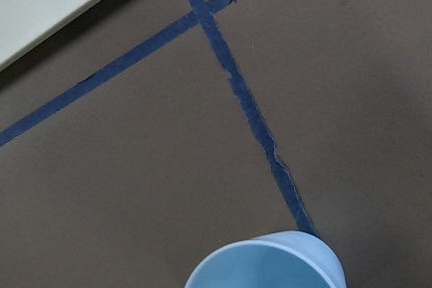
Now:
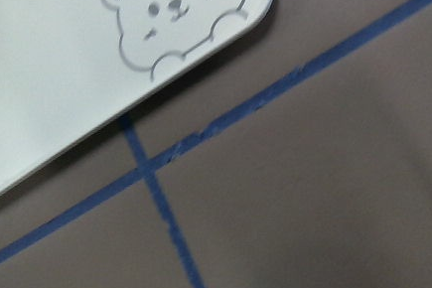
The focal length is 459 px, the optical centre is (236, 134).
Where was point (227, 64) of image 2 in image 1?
out of view
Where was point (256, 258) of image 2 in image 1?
[336, 105]
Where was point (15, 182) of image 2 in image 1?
[47, 33]
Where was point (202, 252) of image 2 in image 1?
[270, 103]
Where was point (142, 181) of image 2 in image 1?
[198, 26]
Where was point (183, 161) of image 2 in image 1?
[248, 0]
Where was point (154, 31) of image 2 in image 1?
out of view
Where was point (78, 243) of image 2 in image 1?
[122, 101]
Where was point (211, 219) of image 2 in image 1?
[281, 65]
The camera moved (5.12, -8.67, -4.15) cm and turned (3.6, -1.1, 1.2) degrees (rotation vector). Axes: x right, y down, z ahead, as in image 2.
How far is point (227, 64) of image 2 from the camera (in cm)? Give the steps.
Same point in image 1: out of view, so can't triangulate
Estimated depth ≈ 33.2 cm
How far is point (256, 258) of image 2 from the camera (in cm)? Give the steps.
Same point in image 1: (336, 105)
Lens distortion: small
With the camera's turn undone = (336, 105) rotated by (-3.6, 1.1, -1.2) degrees = (345, 132)
Disparity in y = 132 - 258 = -126 px
Pixels from centre = 132 - 134 = -2 px
Depth = (focal length * move down - pixels from centre * move ahead) / disparity = (459 * (-8.67) - (-2) * (-4.15)) / (-126) = (-3979.53 - 8.3) / (-126) = -3987.83 / (-126) = 31.6 cm
